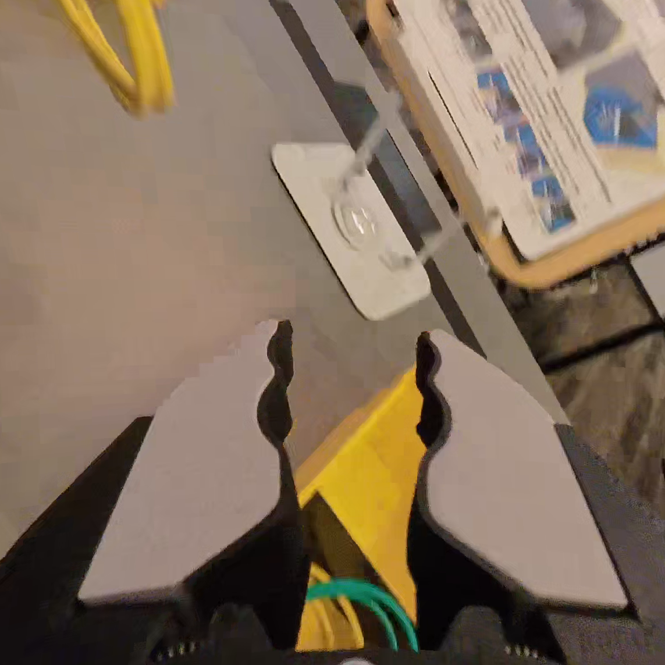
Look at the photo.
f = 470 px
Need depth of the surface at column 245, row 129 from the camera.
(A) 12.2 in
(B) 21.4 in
(B)
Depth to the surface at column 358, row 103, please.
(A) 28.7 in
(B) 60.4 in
(A)
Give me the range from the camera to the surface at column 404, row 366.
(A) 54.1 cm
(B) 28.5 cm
(A)
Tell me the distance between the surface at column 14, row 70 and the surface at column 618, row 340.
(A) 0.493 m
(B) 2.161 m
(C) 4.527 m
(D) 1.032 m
(B)
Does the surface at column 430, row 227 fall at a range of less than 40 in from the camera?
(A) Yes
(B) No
(A)
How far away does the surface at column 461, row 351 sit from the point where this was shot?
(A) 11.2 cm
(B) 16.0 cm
(A)
